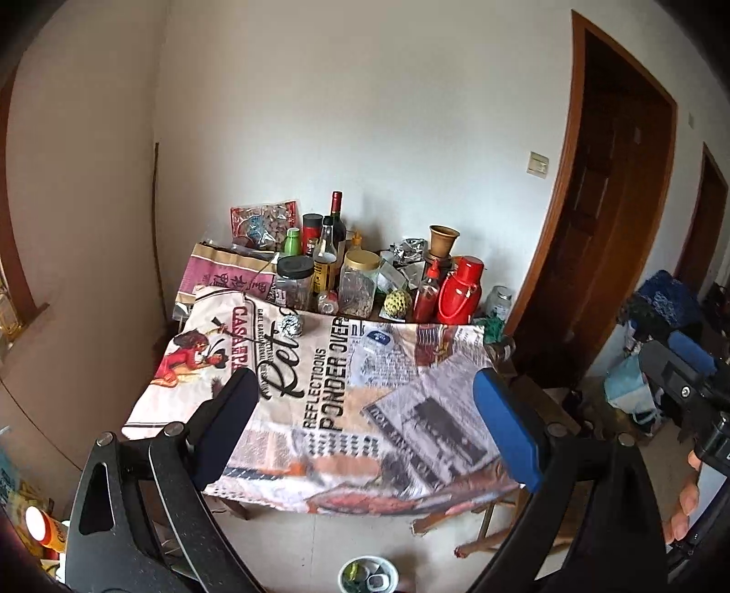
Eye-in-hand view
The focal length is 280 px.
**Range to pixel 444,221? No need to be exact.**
92 cm

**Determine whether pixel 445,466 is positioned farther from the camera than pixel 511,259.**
no

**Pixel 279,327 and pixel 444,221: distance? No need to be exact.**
64 cm

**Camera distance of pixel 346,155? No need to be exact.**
81 cm

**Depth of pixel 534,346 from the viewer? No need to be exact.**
182 cm

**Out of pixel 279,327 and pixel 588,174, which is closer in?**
pixel 279,327

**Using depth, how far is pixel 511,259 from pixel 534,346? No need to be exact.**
121 cm

